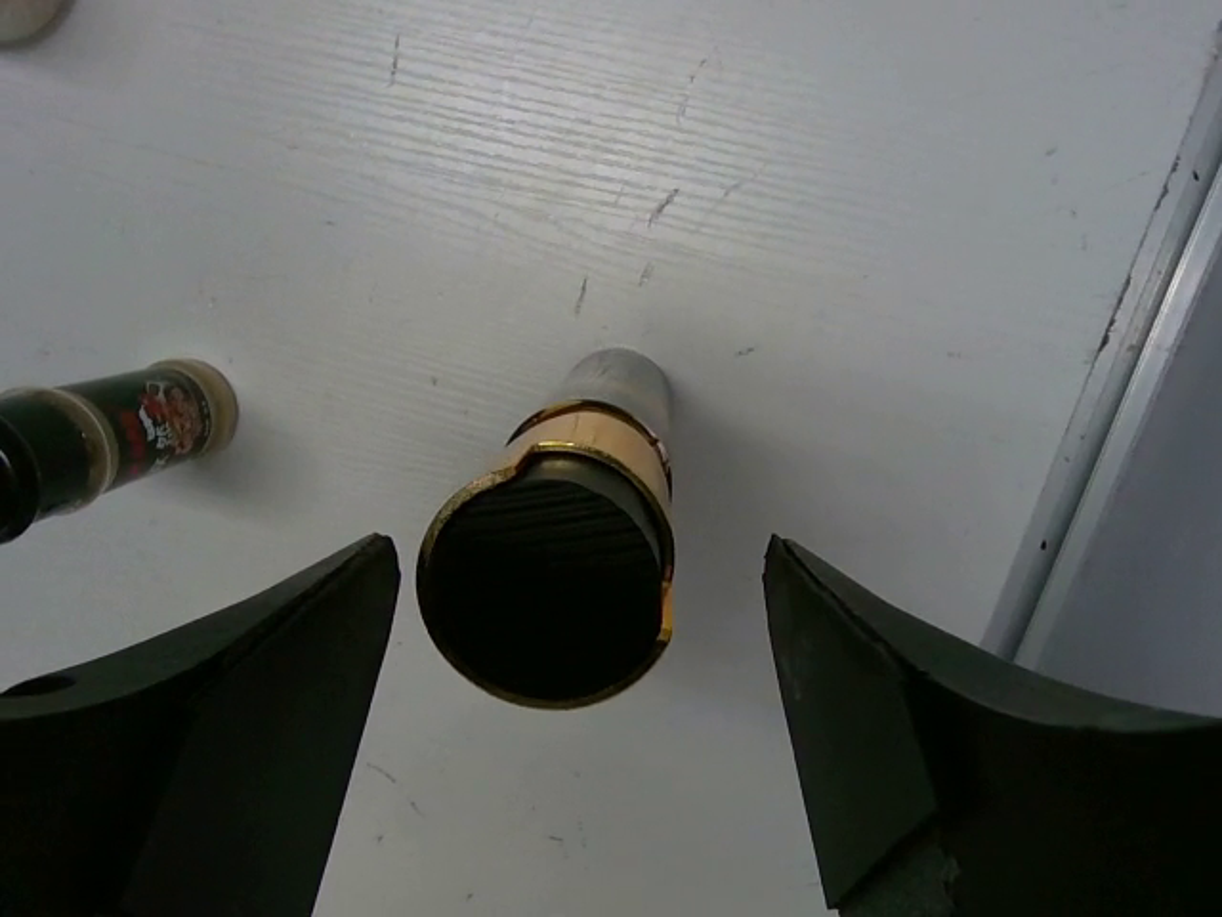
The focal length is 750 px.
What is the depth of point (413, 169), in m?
0.27
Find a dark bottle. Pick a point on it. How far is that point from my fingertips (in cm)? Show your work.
Where the fingertips would meet: at (579, 553), depth ≈ 14.9 cm
Dark bottle: at (79, 440), depth ≈ 21.8 cm
Forward = object depth - fingertip depth = 21.8 - 14.9 = 6.9 cm
Right of the fingertips ≈ -15.0 cm
Down from the fingertips ≈ -2.5 cm
Straight-line distance = √(forward² + right² + down²) = √(6.9² + (-15.0)² + (-2.5)²) = 16.7 cm
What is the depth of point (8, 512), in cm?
20.0
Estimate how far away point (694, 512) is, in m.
0.30
